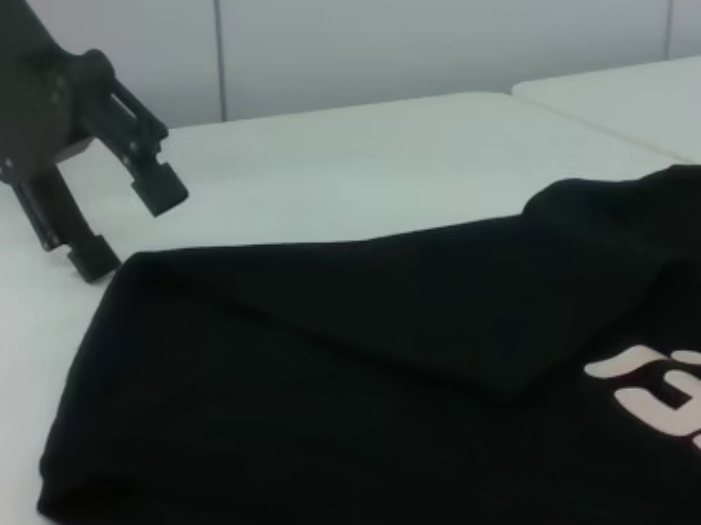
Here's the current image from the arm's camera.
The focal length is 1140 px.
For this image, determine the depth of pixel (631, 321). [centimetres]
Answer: The camera is 48.4 centimetres from pixel (631, 321).
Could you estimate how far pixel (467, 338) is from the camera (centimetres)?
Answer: Approximately 46.6 centimetres.
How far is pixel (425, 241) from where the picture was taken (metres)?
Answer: Close to 0.557 metres.
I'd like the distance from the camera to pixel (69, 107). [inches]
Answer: Around 19.1 inches.
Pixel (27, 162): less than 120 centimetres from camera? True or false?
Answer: true
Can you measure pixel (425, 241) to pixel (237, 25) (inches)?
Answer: My estimate is 14.5 inches.
